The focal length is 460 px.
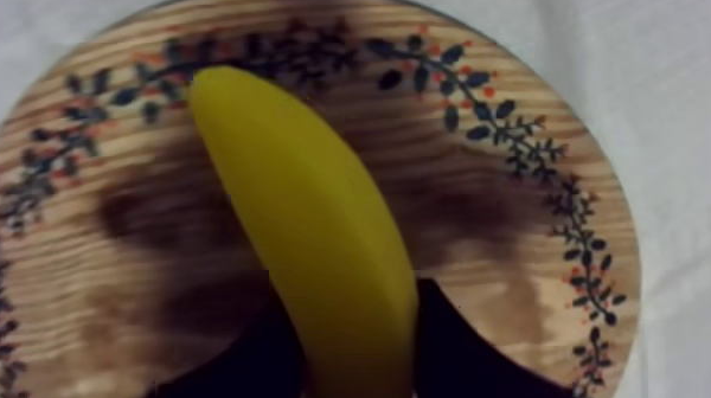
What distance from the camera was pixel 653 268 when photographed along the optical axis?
7.00 inches

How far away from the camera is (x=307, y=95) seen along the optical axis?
0.133 m

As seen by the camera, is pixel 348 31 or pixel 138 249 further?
pixel 138 249

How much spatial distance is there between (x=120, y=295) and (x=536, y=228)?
15.6 cm

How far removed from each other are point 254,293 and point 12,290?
104 millimetres

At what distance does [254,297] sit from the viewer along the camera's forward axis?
6.34 inches

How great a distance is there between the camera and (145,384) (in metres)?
0.171

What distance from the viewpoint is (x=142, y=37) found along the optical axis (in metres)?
0.120

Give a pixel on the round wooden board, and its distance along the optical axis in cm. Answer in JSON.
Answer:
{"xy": [512, 263], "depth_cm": 16.2}

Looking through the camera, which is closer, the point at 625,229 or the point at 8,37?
the point at 8,37

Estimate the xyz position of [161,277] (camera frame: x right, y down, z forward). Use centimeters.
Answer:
(-7.0, 2.9, 15.5)

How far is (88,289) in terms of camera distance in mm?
153

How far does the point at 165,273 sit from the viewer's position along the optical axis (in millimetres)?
154

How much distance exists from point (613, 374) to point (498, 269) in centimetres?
9.3

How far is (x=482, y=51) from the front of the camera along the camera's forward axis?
130 mm

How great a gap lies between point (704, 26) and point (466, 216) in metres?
0.132

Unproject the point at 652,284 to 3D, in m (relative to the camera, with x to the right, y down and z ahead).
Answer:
(0.139, 0.041, 0.181)

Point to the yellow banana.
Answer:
[308, 228]
